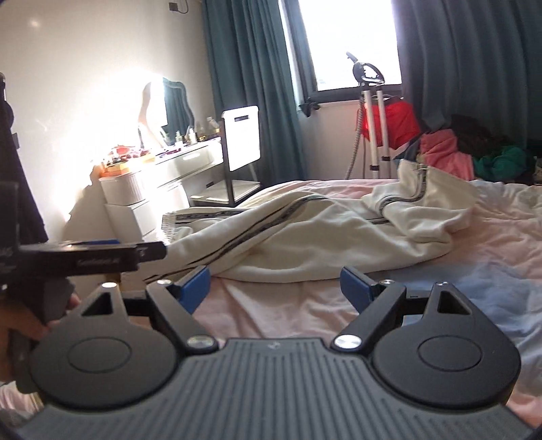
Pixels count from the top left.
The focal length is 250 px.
How far apart are pixel (330,114) and pixel (253,291) in real space, point to point?
Answer:
About 5.4 feet
Tell me the distance between the camera and pixel (351,39).
Answer:
About 4.8 feet
Looking at this photo, is pixel (251,143) or pixel (370,126) farther from where the picture was taken?
Answer:
Pixel (251,143)
